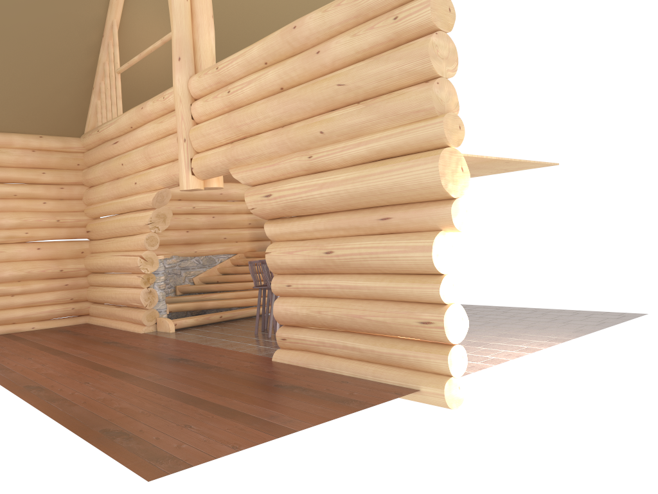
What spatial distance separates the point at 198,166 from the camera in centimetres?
929

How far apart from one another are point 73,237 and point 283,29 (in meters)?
8.44

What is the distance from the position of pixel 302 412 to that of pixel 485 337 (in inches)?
167

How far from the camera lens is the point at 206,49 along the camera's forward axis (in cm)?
977

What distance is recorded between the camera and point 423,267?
5.89 metres

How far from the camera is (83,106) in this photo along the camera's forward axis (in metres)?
13.1

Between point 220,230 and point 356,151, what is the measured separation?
789 centimetres

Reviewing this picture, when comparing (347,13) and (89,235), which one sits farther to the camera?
(89,235)

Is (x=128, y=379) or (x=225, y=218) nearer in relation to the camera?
(x=128, y=379)

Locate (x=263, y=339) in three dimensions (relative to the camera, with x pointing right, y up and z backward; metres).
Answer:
(-1.11, -1.57, -9.62)

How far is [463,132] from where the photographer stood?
19.3 feet

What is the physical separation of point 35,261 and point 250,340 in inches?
249

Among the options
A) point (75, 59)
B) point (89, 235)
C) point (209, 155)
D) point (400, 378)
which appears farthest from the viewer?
point (89, 235)

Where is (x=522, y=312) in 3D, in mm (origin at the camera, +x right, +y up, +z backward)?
(3734, -1274, -11018)

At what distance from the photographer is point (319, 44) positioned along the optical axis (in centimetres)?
723

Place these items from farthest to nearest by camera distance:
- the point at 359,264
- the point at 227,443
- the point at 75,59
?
the point at 75,59
the point at 359,264
the point at 227,443

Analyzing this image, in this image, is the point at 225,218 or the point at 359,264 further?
the point at 225,218

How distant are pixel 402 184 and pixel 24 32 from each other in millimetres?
9550

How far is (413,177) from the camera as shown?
5.86m

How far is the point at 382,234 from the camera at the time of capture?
655cm

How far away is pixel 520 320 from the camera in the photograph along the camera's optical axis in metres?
10.1

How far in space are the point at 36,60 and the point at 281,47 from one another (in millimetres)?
7083

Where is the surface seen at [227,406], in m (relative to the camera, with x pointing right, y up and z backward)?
(-1.01, -1.59, -5.68)
